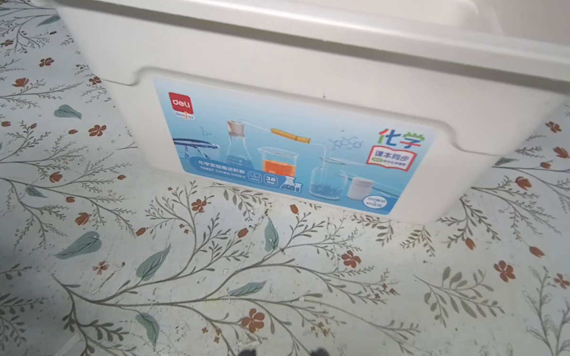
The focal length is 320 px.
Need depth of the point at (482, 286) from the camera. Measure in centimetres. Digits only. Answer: 26
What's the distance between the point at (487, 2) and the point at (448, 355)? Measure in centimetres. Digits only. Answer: 28
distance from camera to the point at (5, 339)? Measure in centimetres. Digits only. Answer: 22
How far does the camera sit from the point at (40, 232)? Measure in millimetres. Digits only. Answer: 262
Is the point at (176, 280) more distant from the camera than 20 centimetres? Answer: yes
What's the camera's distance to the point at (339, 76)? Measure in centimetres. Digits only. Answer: 17
